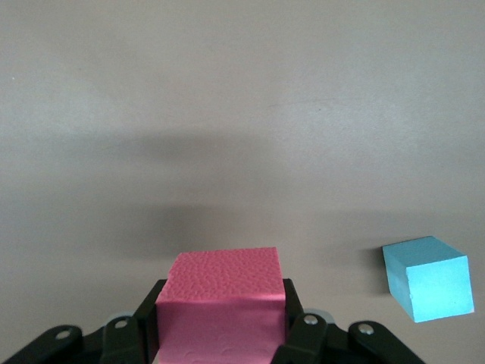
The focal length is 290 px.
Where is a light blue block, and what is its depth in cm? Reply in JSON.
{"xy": [427, 276], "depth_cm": 28.5}
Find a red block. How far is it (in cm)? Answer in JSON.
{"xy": [219, 299], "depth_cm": 13.1}
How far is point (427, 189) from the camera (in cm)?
32.7
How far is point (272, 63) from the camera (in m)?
0.31
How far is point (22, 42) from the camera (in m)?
0.32
